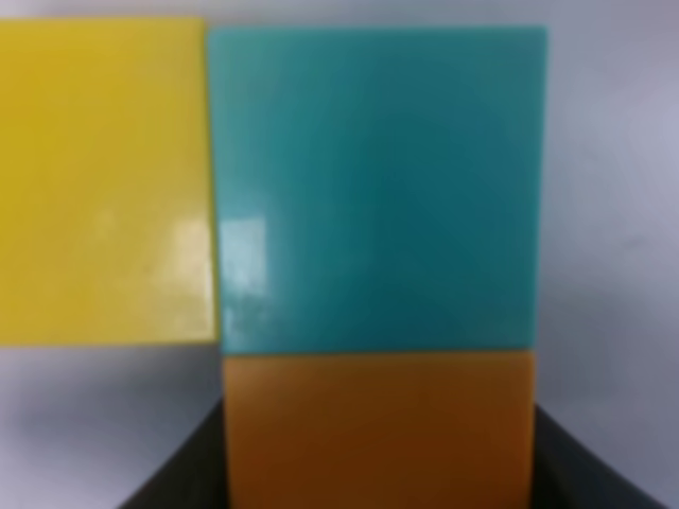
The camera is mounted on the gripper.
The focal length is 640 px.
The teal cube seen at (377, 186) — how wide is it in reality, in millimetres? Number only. 44
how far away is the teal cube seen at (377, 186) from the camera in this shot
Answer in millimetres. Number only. 88
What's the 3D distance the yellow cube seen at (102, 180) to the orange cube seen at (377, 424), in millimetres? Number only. 52
